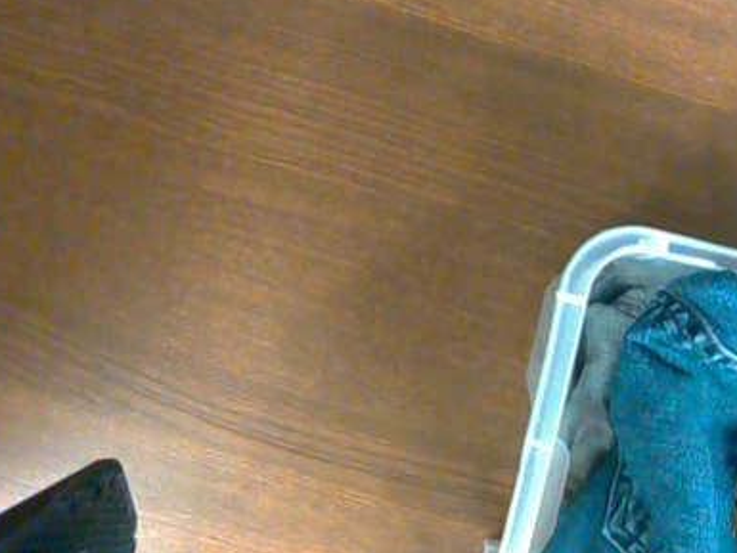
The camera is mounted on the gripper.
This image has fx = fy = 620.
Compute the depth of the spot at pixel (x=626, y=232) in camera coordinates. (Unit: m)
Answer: Approximately 0.223 m.
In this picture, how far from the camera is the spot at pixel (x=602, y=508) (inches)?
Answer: Approximately 10.2 in.
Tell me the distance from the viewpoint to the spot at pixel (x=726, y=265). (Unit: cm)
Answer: Approximately 22.0 cm.
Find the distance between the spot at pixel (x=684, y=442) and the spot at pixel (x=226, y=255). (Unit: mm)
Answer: Approximately 268 mm.
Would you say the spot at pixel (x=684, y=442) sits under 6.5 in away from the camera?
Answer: No.
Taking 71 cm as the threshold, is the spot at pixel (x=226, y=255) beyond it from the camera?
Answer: No.
